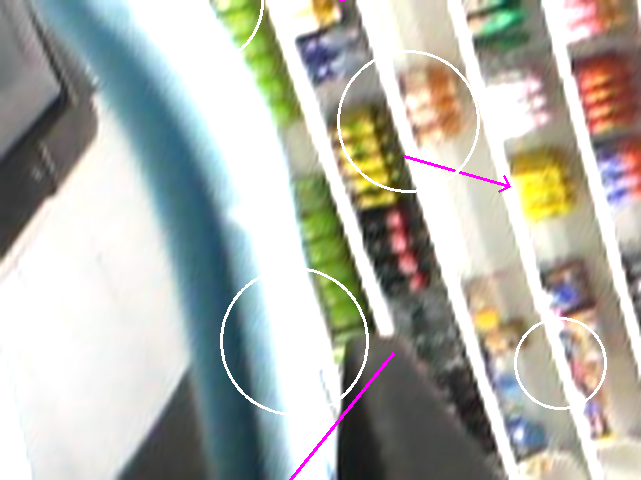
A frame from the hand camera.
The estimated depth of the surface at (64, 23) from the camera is 82 millimetres.
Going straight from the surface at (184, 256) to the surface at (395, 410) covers 25 millimetres.
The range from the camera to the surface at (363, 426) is 96 millimetres.
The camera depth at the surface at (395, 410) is 100 millimetres.
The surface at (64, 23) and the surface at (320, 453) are 39 millimetres apart.
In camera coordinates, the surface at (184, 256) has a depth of 88 millimetres.
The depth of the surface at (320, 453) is 90 millimetres.
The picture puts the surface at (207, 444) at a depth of 90 millimetres.
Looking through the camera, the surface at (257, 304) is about 87 millimetres away.
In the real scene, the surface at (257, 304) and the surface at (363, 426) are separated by 16 millimetres, point to point.
